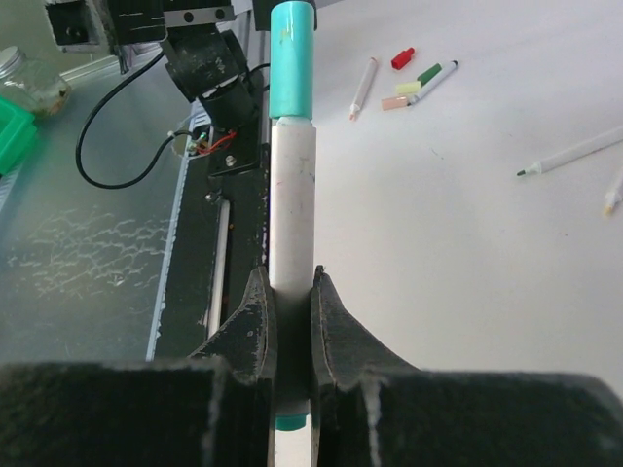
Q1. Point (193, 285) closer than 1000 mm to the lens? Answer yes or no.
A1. yes

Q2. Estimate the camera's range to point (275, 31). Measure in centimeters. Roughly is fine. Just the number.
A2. 11

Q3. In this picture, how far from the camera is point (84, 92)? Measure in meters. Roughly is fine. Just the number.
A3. 0.78

